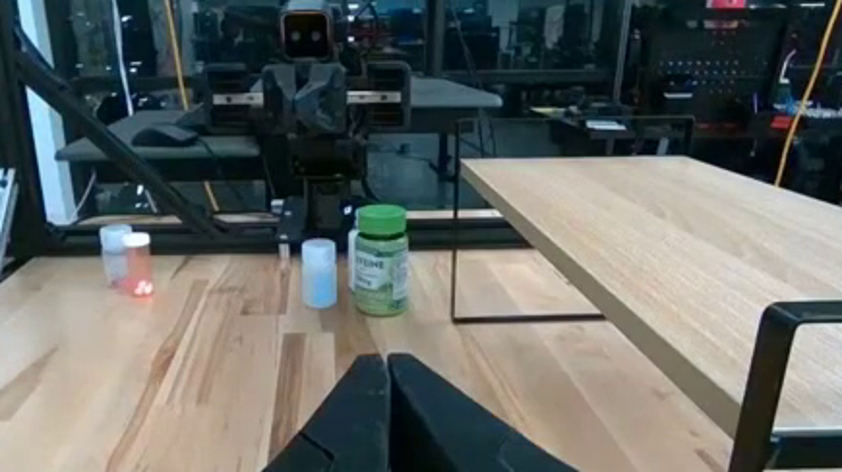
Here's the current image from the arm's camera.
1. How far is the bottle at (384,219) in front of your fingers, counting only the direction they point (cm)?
Approximately 43.6 centimetres.
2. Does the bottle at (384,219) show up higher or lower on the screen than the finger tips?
Higher.
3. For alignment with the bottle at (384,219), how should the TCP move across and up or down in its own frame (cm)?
3.4 centimetres right / 9.4 centimetres down.
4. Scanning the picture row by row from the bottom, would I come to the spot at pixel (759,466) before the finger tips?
Yes.
